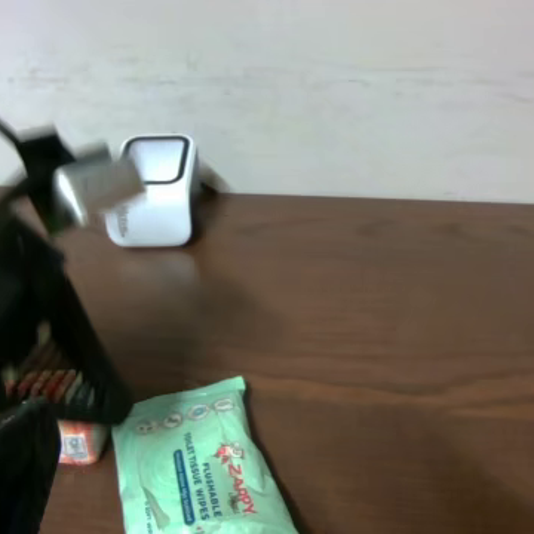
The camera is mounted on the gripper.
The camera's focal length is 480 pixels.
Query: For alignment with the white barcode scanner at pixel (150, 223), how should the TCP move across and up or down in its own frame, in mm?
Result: 150 millimetres to the left / 92 millimetres down
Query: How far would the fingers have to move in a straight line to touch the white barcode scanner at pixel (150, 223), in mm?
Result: 425 millimetres
